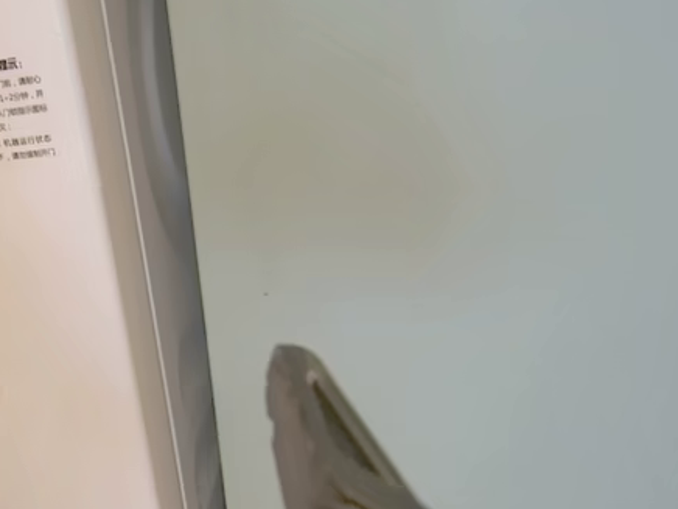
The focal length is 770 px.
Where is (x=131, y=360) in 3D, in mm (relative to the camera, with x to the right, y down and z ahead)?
(-105, 56, 381)

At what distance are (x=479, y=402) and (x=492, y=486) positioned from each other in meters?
0.055

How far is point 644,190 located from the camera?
0.364m

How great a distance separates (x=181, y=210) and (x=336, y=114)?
89mm

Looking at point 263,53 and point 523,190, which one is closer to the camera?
point 263,53

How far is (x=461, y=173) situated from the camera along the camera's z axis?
0.352 m

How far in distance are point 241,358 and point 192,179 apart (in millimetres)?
100

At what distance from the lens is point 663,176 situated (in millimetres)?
362

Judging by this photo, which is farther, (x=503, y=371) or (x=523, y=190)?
(x=503, y=371)

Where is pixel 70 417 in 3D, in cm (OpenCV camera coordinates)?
(-14.4, 9.2, 39.6)

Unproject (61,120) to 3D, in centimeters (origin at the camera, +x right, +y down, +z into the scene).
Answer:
(-12.0, -5.9, 31.8)

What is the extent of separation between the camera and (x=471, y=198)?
0.358 meters

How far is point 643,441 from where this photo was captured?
425 mm

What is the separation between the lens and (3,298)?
0.360m

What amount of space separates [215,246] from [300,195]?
0.153 feet

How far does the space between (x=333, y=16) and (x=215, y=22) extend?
0.155 feet

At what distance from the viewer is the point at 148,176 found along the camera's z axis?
1.148 ft

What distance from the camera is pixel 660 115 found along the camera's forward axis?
349 millimetres

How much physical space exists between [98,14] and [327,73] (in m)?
0.100

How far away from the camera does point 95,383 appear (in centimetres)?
38.6

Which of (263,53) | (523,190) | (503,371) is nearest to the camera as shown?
(263,53)

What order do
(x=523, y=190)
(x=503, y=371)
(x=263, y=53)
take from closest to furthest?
(x=263, y=53)
(x=523, y=190)
(x=503, y=371)
